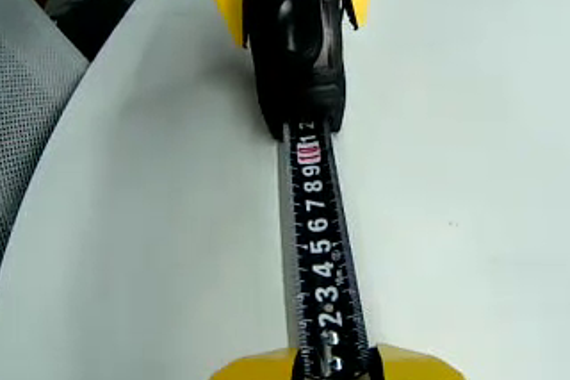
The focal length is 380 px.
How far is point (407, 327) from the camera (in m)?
0.13
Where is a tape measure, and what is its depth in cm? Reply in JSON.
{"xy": [326, 300], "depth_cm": 12.9}
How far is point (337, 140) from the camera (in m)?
0.20
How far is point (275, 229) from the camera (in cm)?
16.2
